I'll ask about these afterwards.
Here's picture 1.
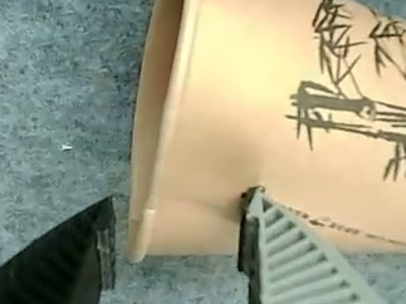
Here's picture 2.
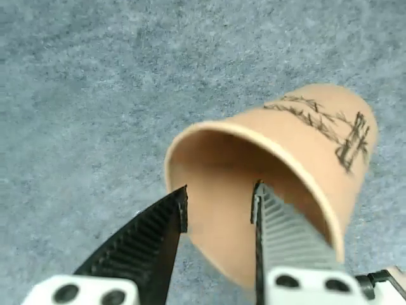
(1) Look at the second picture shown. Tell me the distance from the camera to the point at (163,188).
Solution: Approx. 19.6 centimetres
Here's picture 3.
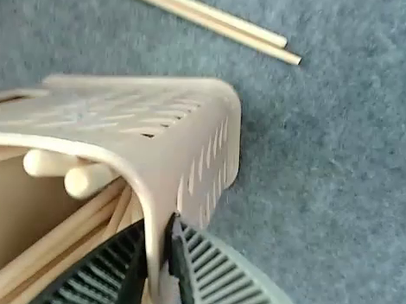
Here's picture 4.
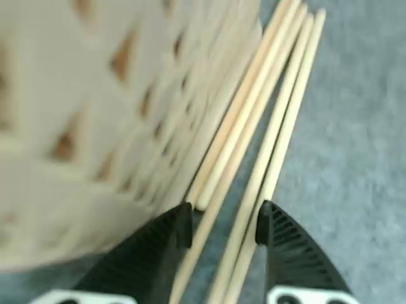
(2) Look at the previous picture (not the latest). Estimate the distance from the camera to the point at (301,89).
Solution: Approx. 24.3 centimetres
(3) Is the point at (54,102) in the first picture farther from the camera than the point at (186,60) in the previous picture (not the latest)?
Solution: No
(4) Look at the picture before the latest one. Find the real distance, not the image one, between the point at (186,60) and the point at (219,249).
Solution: Approx. 17.4 centimetres
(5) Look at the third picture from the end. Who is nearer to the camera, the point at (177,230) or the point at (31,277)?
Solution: The point at (177,230)
